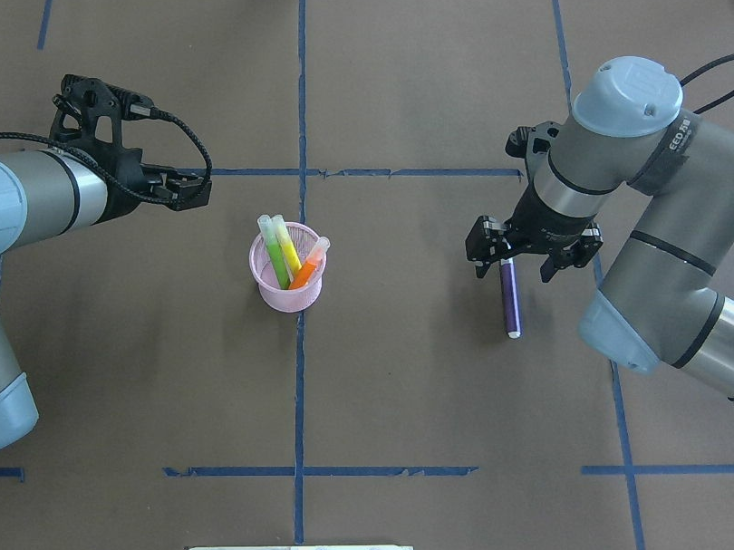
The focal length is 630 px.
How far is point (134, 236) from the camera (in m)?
0.860
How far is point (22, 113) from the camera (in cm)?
92.8
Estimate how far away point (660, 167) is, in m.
0.541
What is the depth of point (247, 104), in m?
0.935
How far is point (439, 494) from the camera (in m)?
0.749
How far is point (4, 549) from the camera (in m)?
0.721
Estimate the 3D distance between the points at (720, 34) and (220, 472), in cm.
98.2
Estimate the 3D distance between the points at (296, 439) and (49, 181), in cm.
43.2
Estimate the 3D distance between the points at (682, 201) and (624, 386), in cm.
33.7
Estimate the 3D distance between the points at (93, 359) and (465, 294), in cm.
48.4
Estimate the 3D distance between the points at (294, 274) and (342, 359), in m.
0.128
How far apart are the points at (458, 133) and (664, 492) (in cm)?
53.2
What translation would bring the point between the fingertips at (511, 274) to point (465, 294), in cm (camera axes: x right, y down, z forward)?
-5.4, 2.8, 2.3
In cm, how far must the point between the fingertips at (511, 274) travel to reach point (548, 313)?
7.6
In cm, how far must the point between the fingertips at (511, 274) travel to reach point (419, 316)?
13.0
